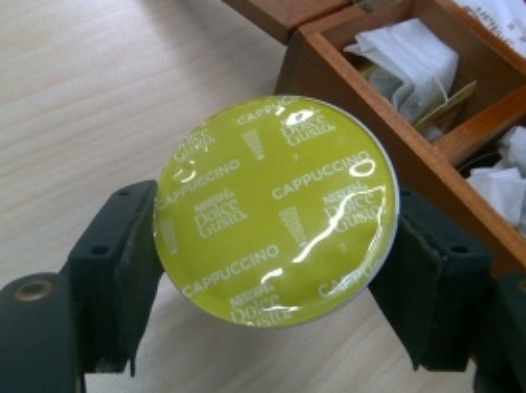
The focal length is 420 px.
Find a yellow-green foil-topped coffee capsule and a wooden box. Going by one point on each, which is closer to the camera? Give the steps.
Yellow-green foil-topped coffee capsule: pixel (275, 215), depth ≈ 8.2 cm
Wooden box: pixel (521, 96), depth ≈ 14.4 cm
Comparison: 8.2 < 14.4
Closer to the camera: yellow-green foil-topped coffee capsule
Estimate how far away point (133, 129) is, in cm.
18.4
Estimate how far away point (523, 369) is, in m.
0.06
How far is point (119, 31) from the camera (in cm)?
21.1
